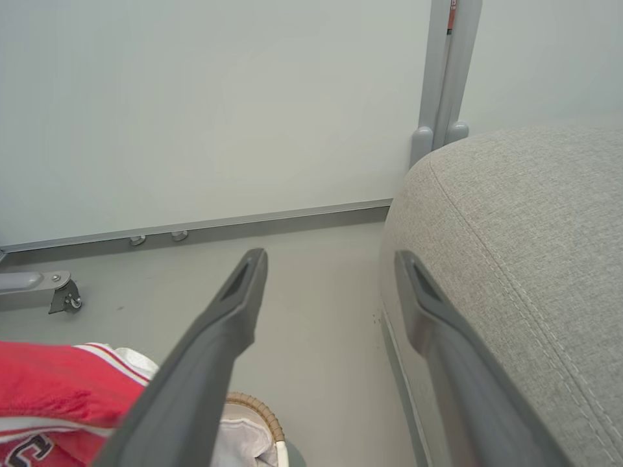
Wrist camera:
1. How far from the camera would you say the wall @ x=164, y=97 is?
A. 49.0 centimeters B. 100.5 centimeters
A
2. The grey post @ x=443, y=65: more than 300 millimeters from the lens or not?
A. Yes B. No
A
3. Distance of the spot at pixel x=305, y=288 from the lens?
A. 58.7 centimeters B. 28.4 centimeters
A
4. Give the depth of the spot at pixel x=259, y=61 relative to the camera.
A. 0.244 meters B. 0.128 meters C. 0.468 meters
C
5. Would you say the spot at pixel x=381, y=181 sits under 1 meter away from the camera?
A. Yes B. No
A
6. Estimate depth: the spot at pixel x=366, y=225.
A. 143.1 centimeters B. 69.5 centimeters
B
